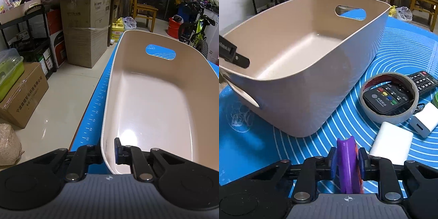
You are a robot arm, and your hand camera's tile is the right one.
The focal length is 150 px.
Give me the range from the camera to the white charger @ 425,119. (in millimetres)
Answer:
190 millimetres.
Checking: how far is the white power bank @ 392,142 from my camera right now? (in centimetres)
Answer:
16.8 centimetres.
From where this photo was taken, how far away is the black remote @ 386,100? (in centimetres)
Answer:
21.2 centimetres.
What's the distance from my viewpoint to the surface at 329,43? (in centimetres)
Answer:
36.0 centimetres.
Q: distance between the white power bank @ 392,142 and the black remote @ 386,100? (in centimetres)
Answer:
6.8 centimetres.
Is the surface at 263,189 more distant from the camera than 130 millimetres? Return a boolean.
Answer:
False
